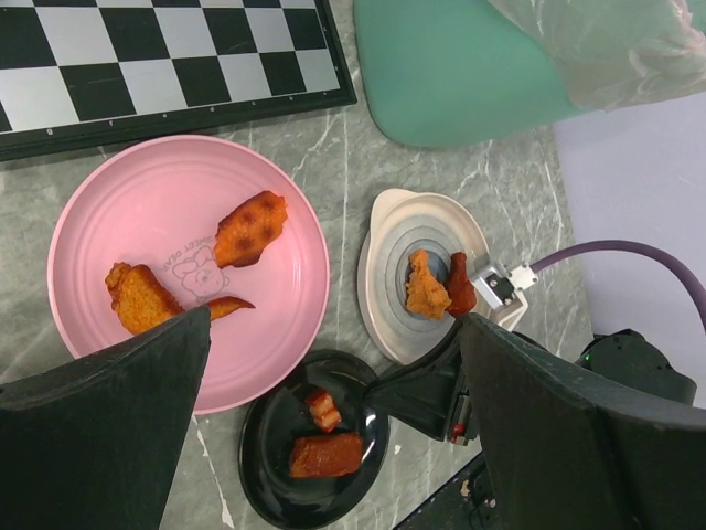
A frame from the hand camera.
How far ahead of your fingertips is the pink plate seen at 150,207, counting only the way the gripper faces (cm)? Digits only.
14.7

How far does the black plate seen at 290,502 sit from the gripper fingertips (cm)? Digits only.
27.0

Left or right: which way must the jaws travel to line up with the pink plate seen at 150,207?
left

